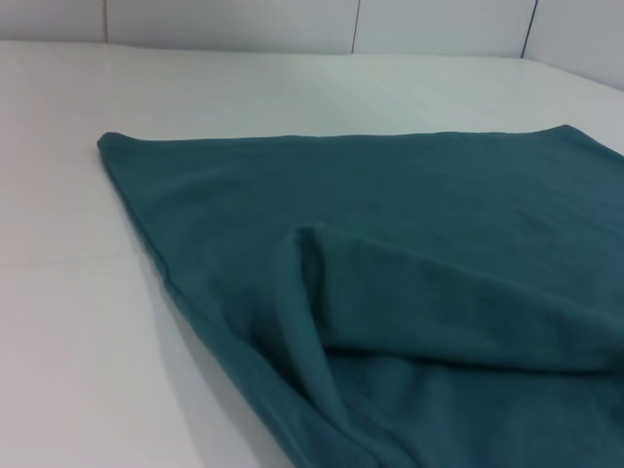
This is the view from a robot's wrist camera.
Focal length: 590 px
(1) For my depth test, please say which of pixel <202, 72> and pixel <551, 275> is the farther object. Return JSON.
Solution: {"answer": "pixel <202, 72>"}
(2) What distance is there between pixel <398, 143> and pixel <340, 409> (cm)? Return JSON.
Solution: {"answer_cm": 39.8}
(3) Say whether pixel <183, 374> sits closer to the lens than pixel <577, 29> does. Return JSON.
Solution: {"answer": true}
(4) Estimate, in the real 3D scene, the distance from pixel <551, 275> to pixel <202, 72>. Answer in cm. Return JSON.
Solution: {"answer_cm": 54.2}
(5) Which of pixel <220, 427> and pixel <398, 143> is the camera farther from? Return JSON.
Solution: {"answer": "pixel <398, 143>"}
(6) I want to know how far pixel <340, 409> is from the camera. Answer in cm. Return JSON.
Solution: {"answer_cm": 25.7}
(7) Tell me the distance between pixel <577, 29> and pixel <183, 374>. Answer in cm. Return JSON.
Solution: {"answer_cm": 105.9}
